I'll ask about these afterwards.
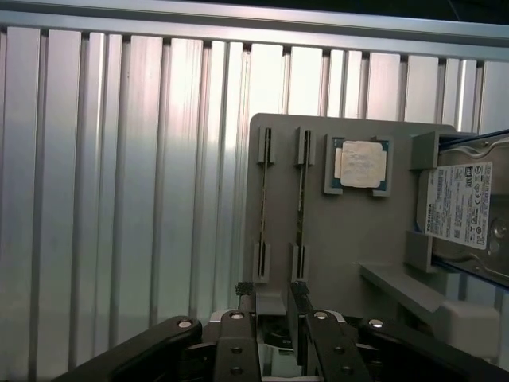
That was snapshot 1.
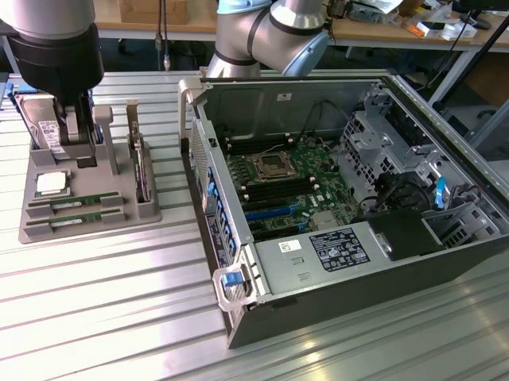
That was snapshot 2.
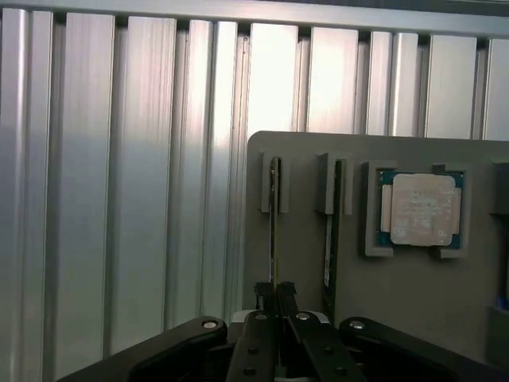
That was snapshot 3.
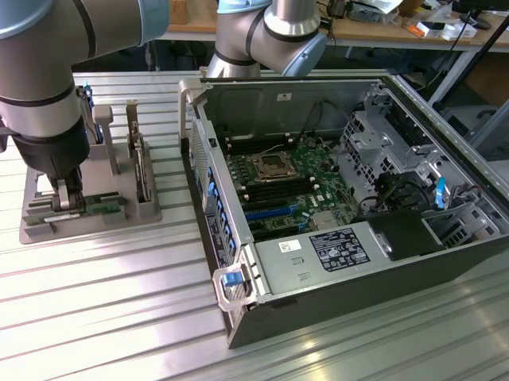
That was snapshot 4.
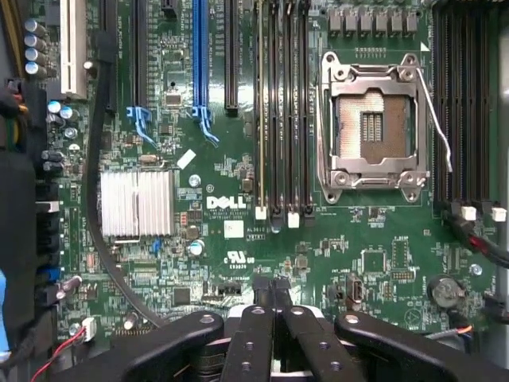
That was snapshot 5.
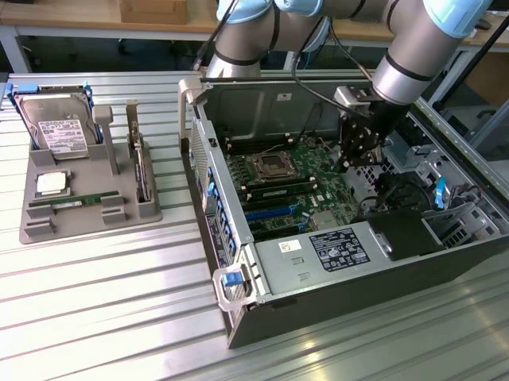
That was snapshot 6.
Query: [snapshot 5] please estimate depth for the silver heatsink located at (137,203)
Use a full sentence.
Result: Looking through the camera, the silver heatsink located at (137,203) is about 8.0 inches away.
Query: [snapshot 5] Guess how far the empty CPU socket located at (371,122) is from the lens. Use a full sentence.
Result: From the lens, the empty CPU socket located at (371,122) is about 8.4 inches away.
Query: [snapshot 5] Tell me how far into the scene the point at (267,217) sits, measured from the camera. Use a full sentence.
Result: The estimated depth of the point at (267,217) from the camera is 8.4 inches.
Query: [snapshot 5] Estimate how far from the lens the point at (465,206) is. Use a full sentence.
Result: The range from the camera to the point at (465,206) is 8.0 inches.
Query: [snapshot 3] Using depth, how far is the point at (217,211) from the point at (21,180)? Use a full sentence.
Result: The segment joining the point at (217,211) and the point at (21,180) has a length of 5.2 inches.
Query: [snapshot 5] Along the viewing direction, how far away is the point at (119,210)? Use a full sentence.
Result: Seen from the camera, the point at (119,210) lies at a depth of 7.9 inches.
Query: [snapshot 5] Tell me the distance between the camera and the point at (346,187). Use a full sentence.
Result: The point at (346,187) lies at roughly 8.2 inches from the camera.
